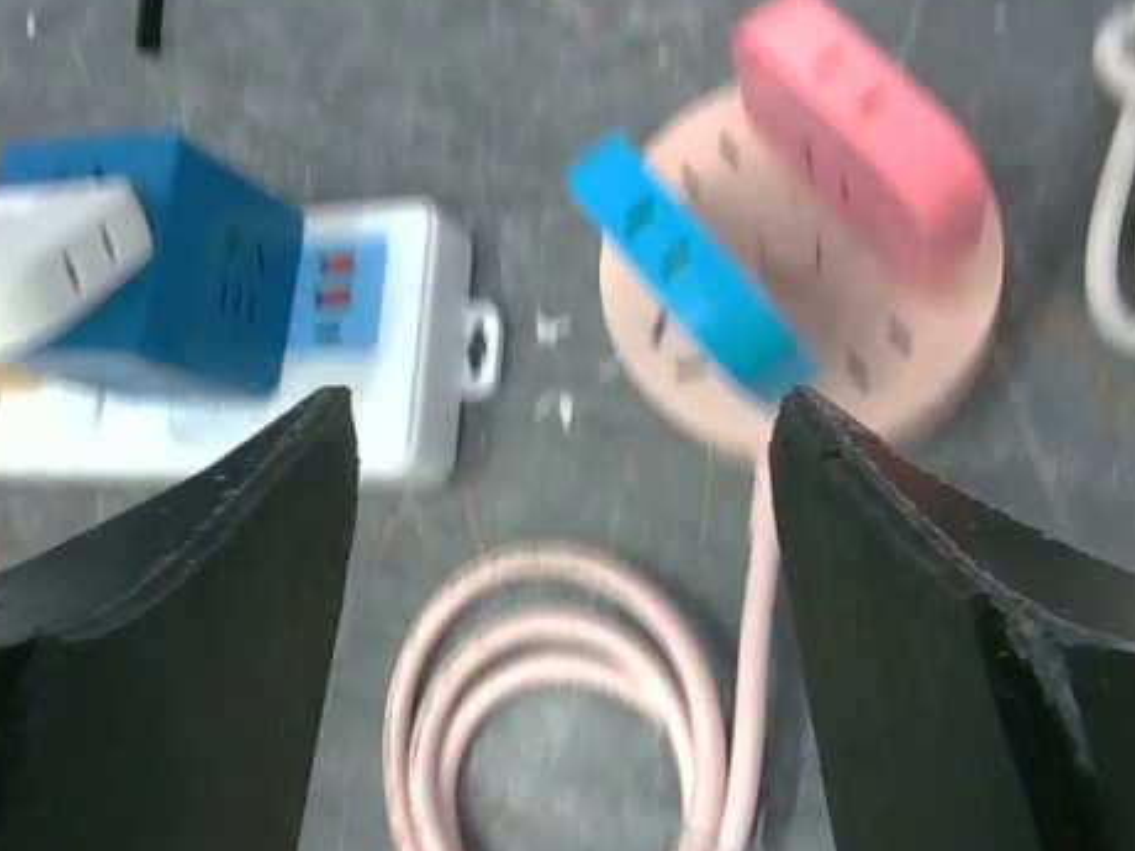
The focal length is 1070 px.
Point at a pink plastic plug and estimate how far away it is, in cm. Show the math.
Location: (845, 117)
Edges: (746, 18), (973, 245)
Span in pixels = sqrt((973 - 746)^2 + (245 - 18)^2) = 321 px
Physical span ≈ 6.7 cm
Depth = focal length * physical span / span in pixels = 1070 * 6.7 / 321 = 22.3 cm
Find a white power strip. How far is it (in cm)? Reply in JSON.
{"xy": [53, 432], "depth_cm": 32.4}
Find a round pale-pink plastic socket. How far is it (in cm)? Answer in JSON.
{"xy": [896, 339], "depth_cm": 25.2}
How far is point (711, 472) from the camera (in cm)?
28.7
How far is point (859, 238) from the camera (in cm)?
25.3
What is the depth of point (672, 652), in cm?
25.9
